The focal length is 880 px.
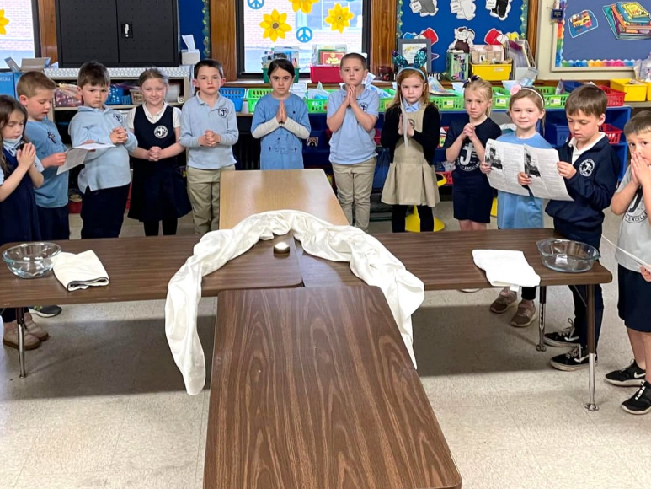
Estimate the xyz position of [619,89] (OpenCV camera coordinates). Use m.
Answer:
(2.16, -1.14, 6.49)

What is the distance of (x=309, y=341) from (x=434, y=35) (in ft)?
15.2

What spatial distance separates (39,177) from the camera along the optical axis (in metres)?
3.72

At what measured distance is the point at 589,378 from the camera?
10.7 feet

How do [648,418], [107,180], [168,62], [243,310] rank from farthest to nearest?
1. [168,62]
2. [107,180]
3. [648,418]
4. [243,310]

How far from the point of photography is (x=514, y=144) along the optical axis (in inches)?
144

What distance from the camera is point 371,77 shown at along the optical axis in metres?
5.21

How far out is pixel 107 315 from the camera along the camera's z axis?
4262 mm

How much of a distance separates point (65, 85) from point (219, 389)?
4.16m

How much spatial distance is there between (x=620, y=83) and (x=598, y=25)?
53 cm

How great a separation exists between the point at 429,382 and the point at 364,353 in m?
1.31

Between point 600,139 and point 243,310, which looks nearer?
point 243,310

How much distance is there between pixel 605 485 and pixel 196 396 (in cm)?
151

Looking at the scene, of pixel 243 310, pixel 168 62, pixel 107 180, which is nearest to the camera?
pixel 243 310

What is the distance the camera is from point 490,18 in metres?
6.59

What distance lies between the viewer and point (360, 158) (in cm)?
490

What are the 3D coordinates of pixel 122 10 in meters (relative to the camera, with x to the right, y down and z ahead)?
(-1.31, -1.51, 5.65)

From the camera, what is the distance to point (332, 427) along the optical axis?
6.35 feet

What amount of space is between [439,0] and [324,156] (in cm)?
144

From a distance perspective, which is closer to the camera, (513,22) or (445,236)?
(445,236)

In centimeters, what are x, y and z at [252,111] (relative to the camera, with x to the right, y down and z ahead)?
(-50, -91, 599)

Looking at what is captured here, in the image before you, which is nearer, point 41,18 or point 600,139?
point 600,139

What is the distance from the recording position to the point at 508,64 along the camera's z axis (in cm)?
644
